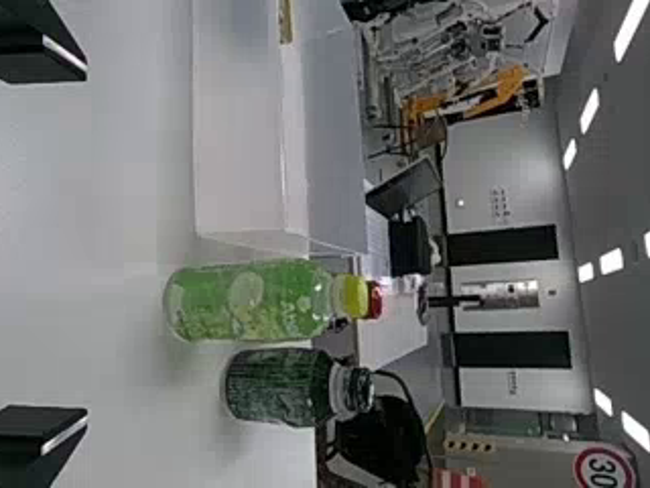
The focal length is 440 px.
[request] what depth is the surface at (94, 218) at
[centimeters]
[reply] 28.4 cm.
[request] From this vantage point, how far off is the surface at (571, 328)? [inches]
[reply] 297.4 in.
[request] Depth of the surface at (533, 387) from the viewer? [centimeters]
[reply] 779.1 cm.
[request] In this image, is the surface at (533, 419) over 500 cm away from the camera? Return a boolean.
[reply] True
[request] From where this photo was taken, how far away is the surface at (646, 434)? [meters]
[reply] 5.401 m.
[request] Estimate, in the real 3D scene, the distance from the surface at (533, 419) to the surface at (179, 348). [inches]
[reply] 352.5 in.
